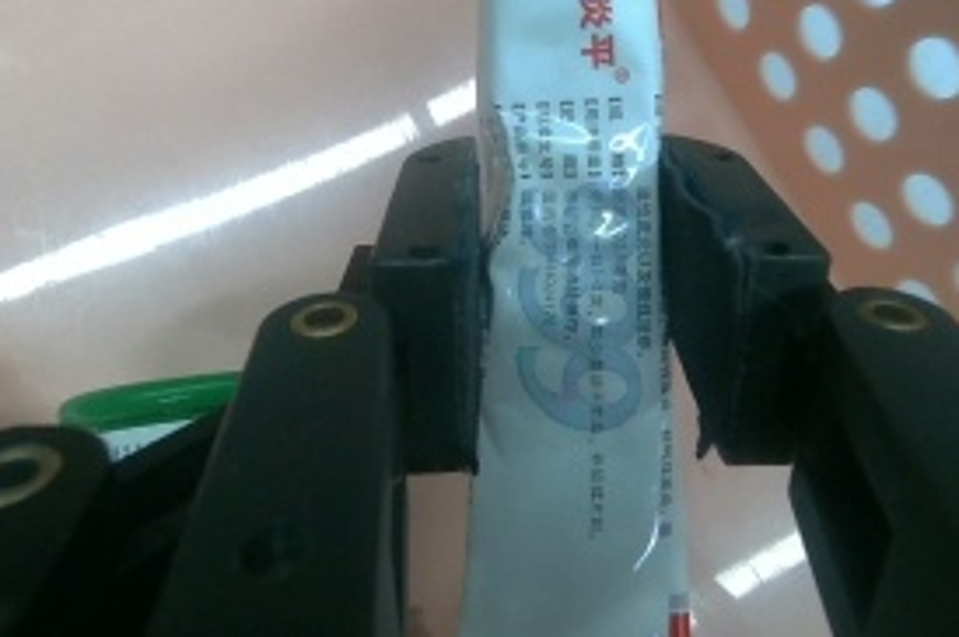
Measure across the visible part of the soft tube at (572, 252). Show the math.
True size ~ 2.2 cm
Endpoints: (489, 250), (660, 255)
Size in the image = sqrt((660 - 489)**2 + (255 - 250)**2) = 171 px
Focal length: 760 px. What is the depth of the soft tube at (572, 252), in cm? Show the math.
Distance from the camera = focal length * true size / size in the image = 760 * 2.2 / 171 = 9.8 cm
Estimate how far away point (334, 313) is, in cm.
7.9
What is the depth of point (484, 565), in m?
0.096
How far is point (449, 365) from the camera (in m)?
0.083
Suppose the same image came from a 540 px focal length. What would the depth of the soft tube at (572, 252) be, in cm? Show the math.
Distance from the camera = focal length * true size / size in the image = 540 * 2.2 / 171 = 6.9 cm
